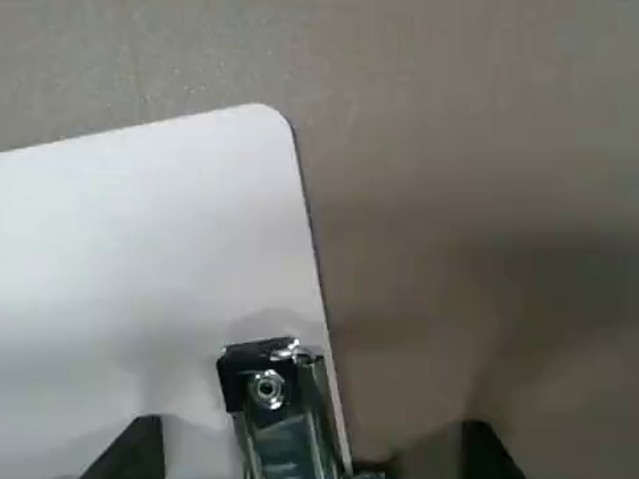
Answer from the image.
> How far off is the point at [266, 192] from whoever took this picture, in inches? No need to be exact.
5
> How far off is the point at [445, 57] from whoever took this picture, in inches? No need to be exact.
5
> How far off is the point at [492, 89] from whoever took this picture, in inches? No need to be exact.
5
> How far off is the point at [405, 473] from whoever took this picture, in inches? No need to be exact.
5
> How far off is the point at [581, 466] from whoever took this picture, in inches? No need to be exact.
5
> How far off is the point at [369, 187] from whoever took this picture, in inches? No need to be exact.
5
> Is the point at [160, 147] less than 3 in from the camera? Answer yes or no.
No
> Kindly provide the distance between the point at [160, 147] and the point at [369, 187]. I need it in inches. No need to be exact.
2
